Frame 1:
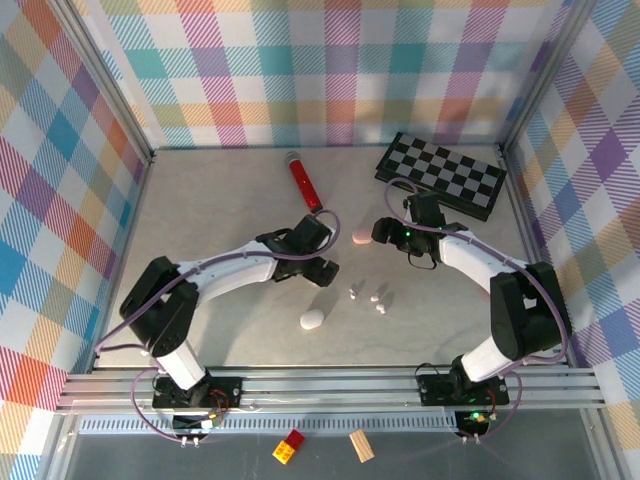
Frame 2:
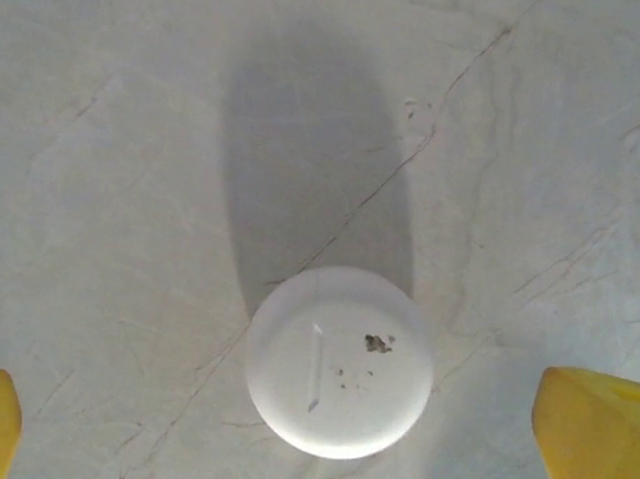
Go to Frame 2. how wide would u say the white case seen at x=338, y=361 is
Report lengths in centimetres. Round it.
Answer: 5 cm
